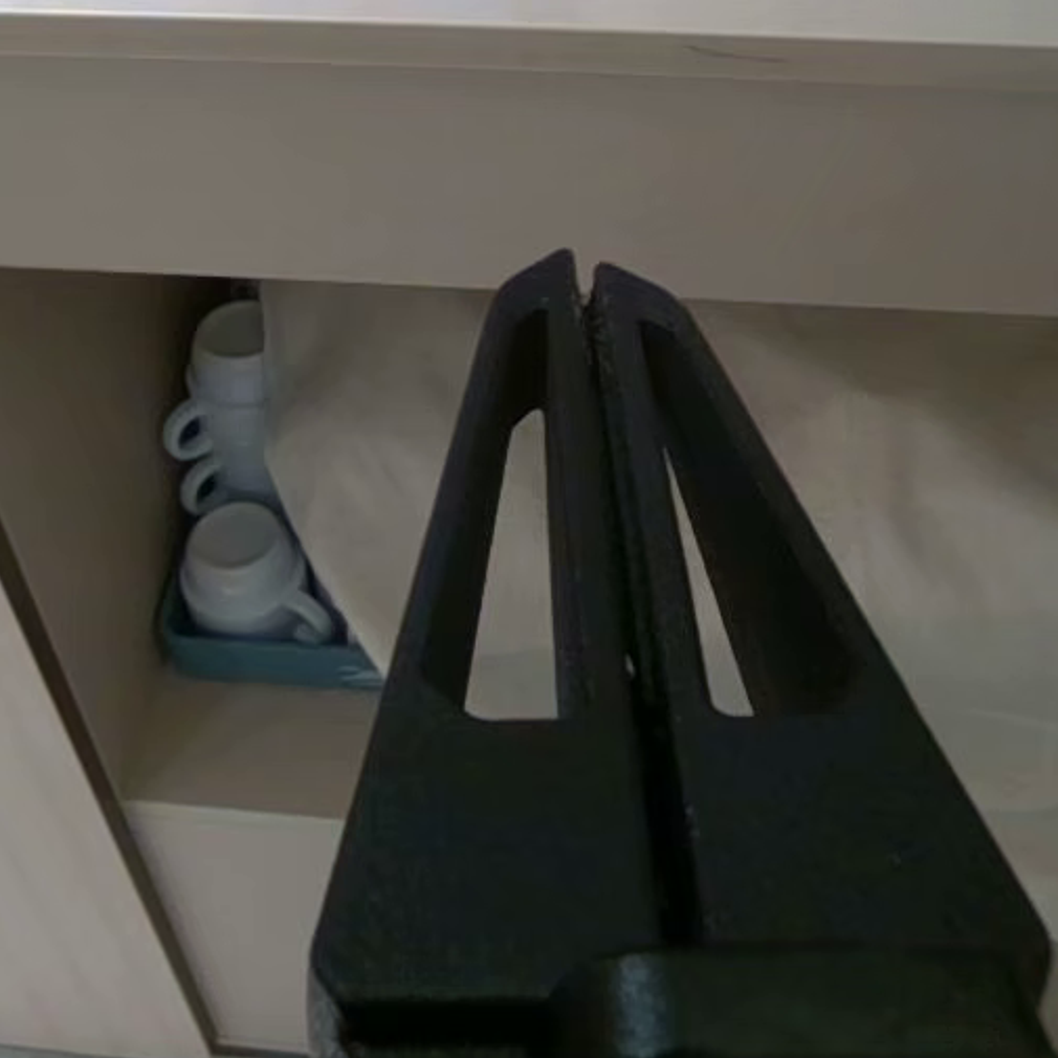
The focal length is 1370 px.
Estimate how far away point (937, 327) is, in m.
0.695
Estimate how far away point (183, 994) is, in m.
0.898
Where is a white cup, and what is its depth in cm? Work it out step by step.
Location: (246, 564)
Opposite edges: (211, 511), (272, 638)
Apparent size = √((272 - 211)² + (638 - 511)²) = 141 px
Actual size ≈ 8.1 cm
Depth = focal length × actual size / apparent size = 1370 × 8.1 / 141 = 78.7 cm
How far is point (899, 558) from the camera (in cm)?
68.0
